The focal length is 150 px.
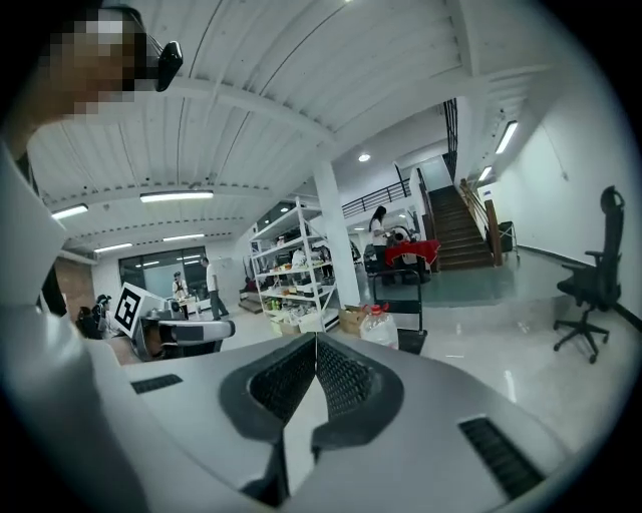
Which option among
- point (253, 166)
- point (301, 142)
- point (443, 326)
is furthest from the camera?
point (253, 166)

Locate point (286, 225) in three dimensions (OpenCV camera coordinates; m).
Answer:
(-0.581, -0.606, 2.701)

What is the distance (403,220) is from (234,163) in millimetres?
7630

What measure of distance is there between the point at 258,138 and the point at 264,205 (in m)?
2.057

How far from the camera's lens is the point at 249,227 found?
15.236ft

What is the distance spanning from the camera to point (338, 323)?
2.305m

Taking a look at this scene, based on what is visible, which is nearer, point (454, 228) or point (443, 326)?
point (443, 326)

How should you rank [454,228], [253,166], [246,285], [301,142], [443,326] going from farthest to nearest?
[246,285]
[454,228]
[253,166]
[301,142]
[443,326]

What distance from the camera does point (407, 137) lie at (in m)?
4.856

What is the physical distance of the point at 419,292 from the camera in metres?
1.261

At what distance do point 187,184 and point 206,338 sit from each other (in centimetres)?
320.3

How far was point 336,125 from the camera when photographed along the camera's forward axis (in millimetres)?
1699

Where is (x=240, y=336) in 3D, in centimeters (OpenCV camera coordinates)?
(-146.2, 144.9, 249.1)

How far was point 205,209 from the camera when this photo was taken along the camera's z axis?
321.5 centimetres

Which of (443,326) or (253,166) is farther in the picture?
(253,166)

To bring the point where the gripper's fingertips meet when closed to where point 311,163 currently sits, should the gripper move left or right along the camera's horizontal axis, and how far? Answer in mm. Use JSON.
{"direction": "left", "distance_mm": 105}

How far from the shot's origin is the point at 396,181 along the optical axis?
6.653m

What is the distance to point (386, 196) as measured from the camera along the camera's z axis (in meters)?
6.897

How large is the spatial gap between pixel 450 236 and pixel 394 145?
196.53 inches

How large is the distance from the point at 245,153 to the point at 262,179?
858mm

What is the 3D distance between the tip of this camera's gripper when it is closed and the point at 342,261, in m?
2.116

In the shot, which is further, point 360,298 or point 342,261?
point 360,298

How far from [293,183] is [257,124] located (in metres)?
1.355

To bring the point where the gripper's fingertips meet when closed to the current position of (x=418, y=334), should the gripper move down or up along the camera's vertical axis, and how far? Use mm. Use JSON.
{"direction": "down", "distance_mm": 695}

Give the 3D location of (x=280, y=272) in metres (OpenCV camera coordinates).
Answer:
(-0.650, 0.223, 2.557)

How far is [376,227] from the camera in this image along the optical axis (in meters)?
2.884

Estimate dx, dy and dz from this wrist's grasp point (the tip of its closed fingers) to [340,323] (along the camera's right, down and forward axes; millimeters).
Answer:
(335, 889, 2012)
